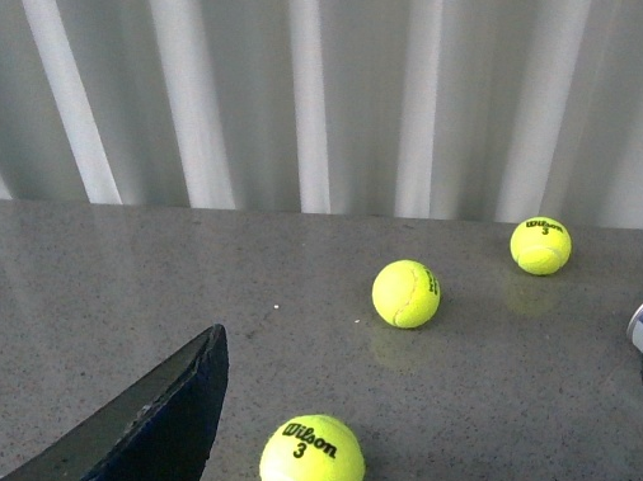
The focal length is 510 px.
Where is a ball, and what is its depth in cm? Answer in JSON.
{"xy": [310, 468], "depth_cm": 31.1}
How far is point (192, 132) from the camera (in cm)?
65.3
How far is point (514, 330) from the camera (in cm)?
51.8
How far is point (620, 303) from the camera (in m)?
0.568
